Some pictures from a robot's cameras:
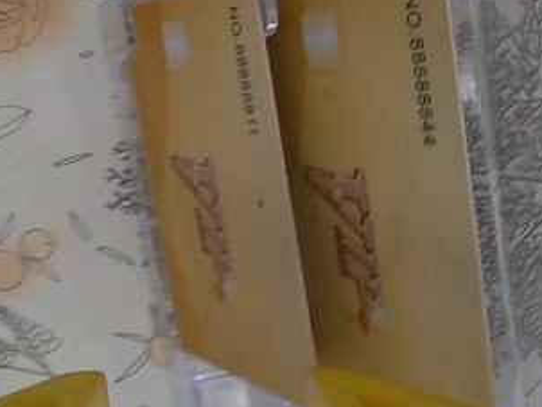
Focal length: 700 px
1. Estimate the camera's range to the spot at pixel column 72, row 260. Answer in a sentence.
The estimated depth of the spot at pixel column 72, row 260 from the camera is 6.9 inches.
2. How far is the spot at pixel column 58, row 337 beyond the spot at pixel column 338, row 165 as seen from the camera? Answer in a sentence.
Compared with the spot at pixel column 338, row 165, the spot at pixel column 58, row 337 is farther from the lens by 1.8 inches.
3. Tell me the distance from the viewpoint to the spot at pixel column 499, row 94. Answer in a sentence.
Measured from the camera, the spot at pixel column 499, row 94 is 7.4 inches away.
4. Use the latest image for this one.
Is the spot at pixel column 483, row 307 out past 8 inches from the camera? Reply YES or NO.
NO.
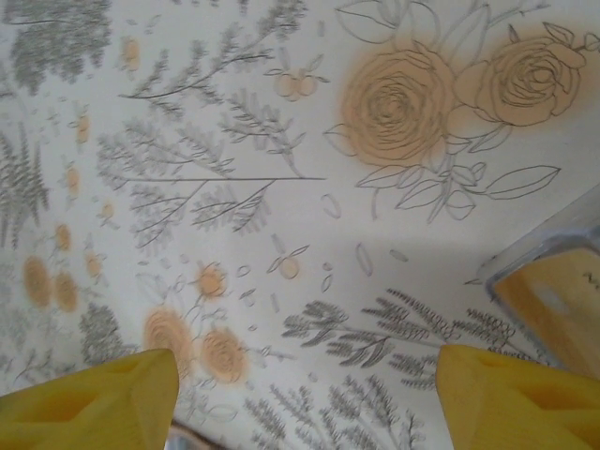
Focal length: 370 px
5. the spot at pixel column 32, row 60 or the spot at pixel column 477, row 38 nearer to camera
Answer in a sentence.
The nearer to the camera, of the spot at pixel column 32, row 60 and the spot at pixel column 477, row 38, is the spot at pixel column 477, row 38.
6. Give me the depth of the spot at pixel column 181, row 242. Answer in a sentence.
The depth of the spot at pixel column 181, row 242 is 7.6 inches.
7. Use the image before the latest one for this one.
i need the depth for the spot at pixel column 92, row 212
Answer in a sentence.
The distance between the lens and the spot at pixel column 92, row 212 is 6.8 inches.
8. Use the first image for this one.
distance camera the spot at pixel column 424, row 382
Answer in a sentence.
The spot at pixel column 424, row 382 is at a depth of 5.1 inches.
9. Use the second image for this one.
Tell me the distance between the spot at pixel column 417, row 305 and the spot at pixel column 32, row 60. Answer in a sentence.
The spot at pixel column 417, row 305 and the spot at pixel column 32, row 60 sit about 11.6 inches from each other.
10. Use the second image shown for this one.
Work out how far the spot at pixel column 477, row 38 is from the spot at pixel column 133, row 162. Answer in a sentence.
The distance of the spot at pixel column 477, row 38 from the spot at pixel column 133, row 162 is about 7.0 inches.
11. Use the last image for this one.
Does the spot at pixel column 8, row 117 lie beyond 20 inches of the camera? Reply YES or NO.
NO.
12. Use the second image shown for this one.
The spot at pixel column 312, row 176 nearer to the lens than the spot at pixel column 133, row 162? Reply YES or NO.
YES.
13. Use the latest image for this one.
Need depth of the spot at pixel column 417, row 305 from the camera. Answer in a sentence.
From where the picture was taken, the spot at pixel column 417, row 305 is about 5.3 inches away.
